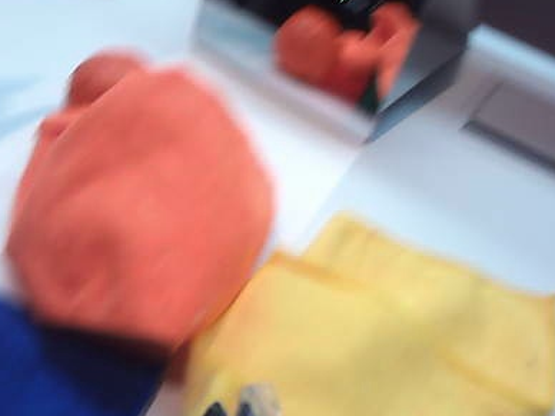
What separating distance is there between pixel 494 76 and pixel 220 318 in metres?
0.40

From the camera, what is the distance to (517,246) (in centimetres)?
48.8

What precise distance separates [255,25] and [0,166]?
0.24m

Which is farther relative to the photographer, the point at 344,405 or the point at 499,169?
the point at 499,169

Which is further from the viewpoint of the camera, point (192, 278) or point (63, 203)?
point (63, 203)

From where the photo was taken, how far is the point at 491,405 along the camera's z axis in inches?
15.11

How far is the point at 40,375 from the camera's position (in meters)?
0.36

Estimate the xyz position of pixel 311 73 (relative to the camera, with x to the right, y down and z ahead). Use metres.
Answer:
(0.028, -0.114, 0.543)

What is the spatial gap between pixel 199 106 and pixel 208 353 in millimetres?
144

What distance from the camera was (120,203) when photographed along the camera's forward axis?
1.203 feet

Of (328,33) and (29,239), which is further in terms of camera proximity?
(328,33)

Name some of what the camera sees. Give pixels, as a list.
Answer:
- orange ball (102,77)

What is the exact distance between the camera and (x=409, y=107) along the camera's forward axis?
1.912ft

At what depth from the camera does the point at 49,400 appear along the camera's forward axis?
1.161 ft

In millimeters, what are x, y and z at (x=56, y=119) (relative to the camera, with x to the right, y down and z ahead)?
(-148, -60, 437)

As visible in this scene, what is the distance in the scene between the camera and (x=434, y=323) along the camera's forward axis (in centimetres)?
41.4

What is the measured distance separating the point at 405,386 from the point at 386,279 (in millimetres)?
79

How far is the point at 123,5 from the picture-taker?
63.1 cm
